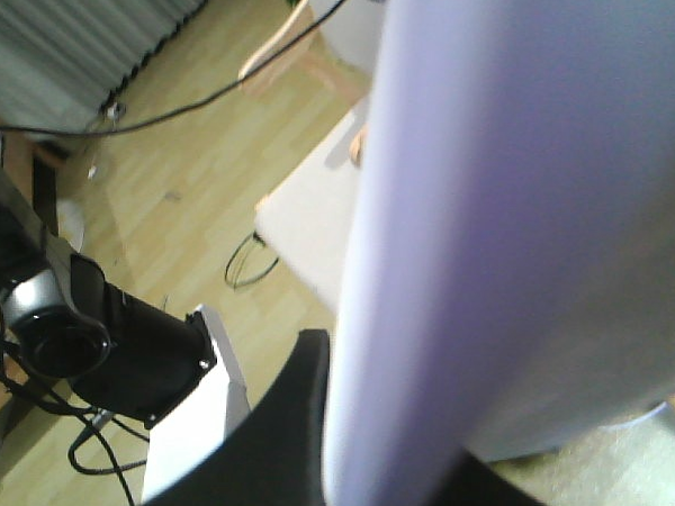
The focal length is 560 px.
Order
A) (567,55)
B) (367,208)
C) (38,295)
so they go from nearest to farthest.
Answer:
(567,55) → (367,208) → (38,295)

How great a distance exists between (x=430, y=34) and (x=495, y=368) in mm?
60

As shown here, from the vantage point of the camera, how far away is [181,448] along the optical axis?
462 millimetres

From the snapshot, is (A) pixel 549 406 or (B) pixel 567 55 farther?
(A) pixel 549 406

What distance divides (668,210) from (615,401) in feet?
0.154

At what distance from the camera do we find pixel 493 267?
0.250 feet

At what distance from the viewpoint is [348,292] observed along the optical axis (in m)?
0.085

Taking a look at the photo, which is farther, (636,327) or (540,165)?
(636,327)

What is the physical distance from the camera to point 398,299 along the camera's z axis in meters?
0.081

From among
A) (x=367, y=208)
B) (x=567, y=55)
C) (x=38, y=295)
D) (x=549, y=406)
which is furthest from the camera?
(x=38, y=295)

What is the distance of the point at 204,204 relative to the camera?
2.074m

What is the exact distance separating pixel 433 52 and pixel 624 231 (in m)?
0.058

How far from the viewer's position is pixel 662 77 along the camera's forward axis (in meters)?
0.072

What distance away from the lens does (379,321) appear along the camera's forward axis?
0.079 meters

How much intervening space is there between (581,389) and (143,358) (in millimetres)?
425

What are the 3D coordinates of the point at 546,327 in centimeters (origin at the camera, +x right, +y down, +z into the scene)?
(3.9, 1.4, 10.5)

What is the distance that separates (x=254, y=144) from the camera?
7.570ft

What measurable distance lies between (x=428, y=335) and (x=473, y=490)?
0.020 meters

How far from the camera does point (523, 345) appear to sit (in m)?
0.105

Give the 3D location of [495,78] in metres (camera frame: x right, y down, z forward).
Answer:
(0.018, -0.020, 0.064)

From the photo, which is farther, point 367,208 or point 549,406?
point 549,406

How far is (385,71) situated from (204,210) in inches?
79.93

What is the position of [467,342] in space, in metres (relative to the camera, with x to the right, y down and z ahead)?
(0.018, 0.013, 0.080)
